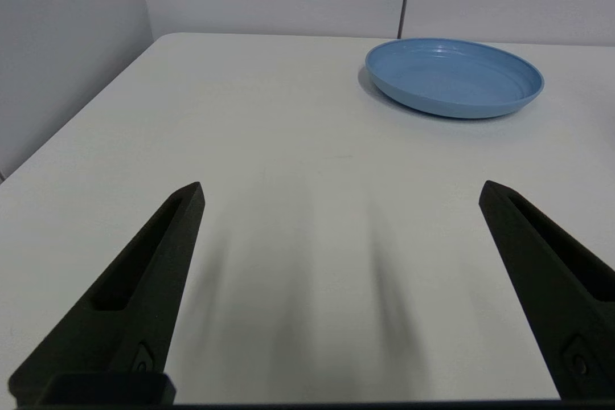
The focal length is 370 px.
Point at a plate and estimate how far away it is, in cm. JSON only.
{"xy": [456, 78], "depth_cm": 45.8}
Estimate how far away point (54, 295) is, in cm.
21.2
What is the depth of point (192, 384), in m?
0.177
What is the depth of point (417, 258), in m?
0.240
